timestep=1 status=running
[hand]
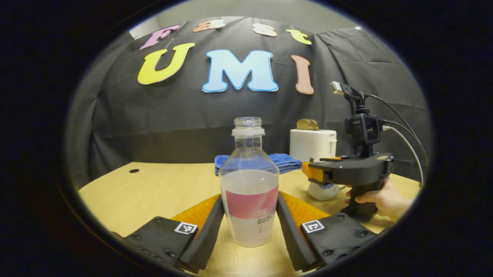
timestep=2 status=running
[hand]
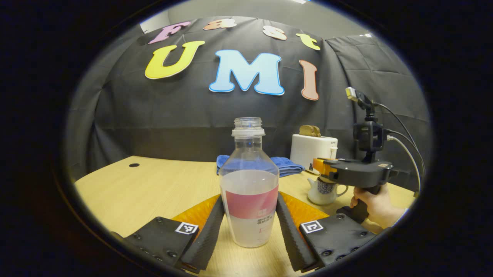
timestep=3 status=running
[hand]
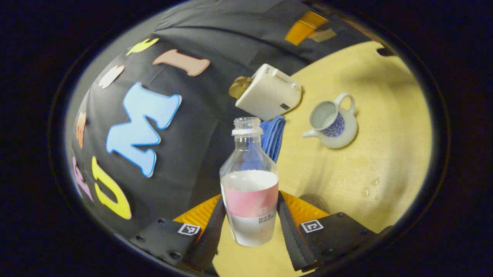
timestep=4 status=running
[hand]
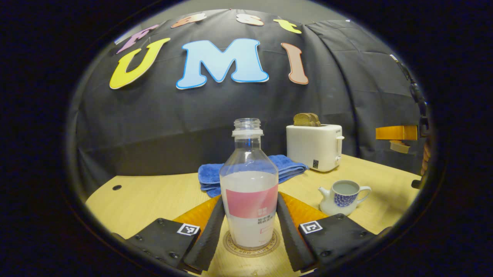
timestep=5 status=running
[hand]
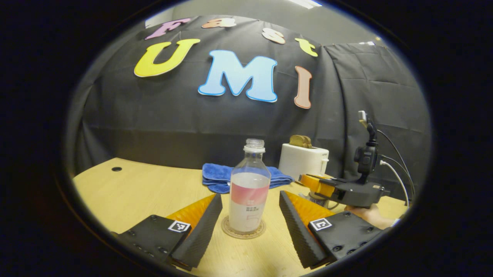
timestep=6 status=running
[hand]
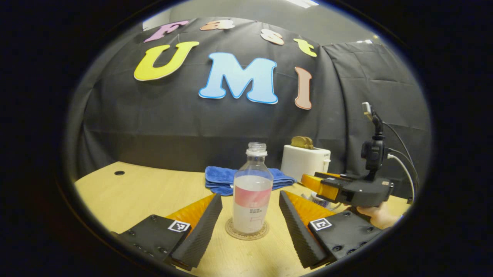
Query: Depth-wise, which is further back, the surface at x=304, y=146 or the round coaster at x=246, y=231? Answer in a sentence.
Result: For the surface at x=304, y=146 versus the round coaster at x=246, y=231, the deeper object is the surface at x=304, y=146.
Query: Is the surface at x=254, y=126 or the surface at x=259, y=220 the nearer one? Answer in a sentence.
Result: Looking at the surface at x=254, y=126 and the surface at x=259, y=220, the camera sits closer to the surface at x=259, y=220.
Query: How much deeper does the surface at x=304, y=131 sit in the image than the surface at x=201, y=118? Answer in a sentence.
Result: The range offset of the surface at x=304, y=131 beyond the surface at x=201, y=118 is 5.6 in.
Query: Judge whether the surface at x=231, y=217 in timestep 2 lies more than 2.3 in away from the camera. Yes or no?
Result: yes
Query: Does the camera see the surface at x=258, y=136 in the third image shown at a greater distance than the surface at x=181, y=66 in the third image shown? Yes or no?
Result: no
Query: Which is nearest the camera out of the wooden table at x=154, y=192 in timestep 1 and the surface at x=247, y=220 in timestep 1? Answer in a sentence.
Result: In the comparison between the wooden table at x=154, y=192 in timestep 1 and the surface at x=247, y=220 in timestep 1, the closer to the camera is the surface at x=247, y=220 in timestep 1.
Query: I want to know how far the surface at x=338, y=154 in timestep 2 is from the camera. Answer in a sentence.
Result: The z-distance from the camera to the surface at x=338, y=154 in timestep 2 is 27.3 in.
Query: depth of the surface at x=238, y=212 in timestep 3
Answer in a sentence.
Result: The surface at x=238, y=212 in timestep 3 sits 4.0 in from the camera.
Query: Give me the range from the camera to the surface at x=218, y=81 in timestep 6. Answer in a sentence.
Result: The z-distance from the camera to the surface at x=218, y=81 in timestep 6 is 19.5 in.
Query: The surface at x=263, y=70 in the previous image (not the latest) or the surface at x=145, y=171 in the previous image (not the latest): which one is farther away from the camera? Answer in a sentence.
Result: Checking the surface at x=263, y=70 in the previous image (not the latest) against the surface at x=145, y=171 in the previous image (not the latest), the farther from the camera turns out to be the surface at x=263, y=70 in the previous image (not the latest).
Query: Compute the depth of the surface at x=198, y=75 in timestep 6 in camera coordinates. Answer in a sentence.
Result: The picture puts the surface at x=198, y=75 in timestep 6 at a depth of 18.5 in.
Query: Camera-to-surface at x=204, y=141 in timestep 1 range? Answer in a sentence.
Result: The surface at x=204, y=141 in timestep 1 is at a depth of 21.7 in.
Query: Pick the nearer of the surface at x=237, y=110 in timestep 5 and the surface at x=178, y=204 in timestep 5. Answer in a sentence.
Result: Of the surface at x=237, y=110 in timestep 5 and the surface at x=178, y=204 in timestep 5, nearest the camera position is the surface at x=178, y=204 in timestep 5.
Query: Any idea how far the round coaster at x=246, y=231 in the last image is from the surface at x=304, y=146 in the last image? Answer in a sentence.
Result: From the round coaster at x=246, y=231 in the last image to the surface at x=304, y=146 in the last image it is 16.9 in.
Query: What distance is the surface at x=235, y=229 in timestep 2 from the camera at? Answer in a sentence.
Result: Relative to the camera, the surface at x=235, y=229 in timestep 2 sits at a depth of 4.2 in.
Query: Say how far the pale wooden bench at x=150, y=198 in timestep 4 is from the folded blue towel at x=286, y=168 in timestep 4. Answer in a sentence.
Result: The pale wooden bench at x=150, y=198 in timestep 4 and the folded blue towel at x=286, y=168 in timestep 4 are 18.3 in apart.
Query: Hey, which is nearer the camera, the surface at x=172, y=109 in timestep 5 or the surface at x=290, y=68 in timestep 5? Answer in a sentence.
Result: From the camera's viewpoint, the closer of the surface at x=172, y=109 in timestep 5 and the surface at x=290, y=68 in timestep 5 is the surface at x=172, y=109 in timestep 5.
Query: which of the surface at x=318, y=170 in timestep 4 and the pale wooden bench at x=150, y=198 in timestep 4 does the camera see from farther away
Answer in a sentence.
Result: Between the pale wooden bench at x=150, y=198 in timestep 4 and the surface at x=318, y=170 in timestep 4, the one that lies farther from the camera is the surface at x=318, y=170 in timestep 4.
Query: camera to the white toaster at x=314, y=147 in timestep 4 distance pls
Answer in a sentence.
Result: In camera coordinates, the white toaster at x=314, y=147 in timestep 4 has a depth of 15.0 in.
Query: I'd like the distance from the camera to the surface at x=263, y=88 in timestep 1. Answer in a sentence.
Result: In camera coordinates, the surface at x=263, y=88 in timestep 1 has a depth of 22.0 in.
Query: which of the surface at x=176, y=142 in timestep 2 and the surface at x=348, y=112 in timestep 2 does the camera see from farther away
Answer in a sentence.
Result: Between the surface at x=348, y=112 in timestep 2 and the surface at x=176, y=142 in timestep 2, the one that lies farther from the camera is the surface at x=348, y=112 in timestep 2.
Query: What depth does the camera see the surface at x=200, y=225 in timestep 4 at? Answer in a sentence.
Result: From the lens, the surface at x=200, y=225 in timestep 4 is about 2.7 in away.
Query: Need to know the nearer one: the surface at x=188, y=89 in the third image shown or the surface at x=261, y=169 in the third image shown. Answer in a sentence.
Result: Of the surface at x=188, y=89 in the third image shown and the surface at x=261, y=169 in the third image shown, the one in front from the camera's view is the surface at x=261, y=169 in the third image shown.
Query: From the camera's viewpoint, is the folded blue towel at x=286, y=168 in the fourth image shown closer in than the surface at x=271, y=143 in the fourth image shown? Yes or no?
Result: yes
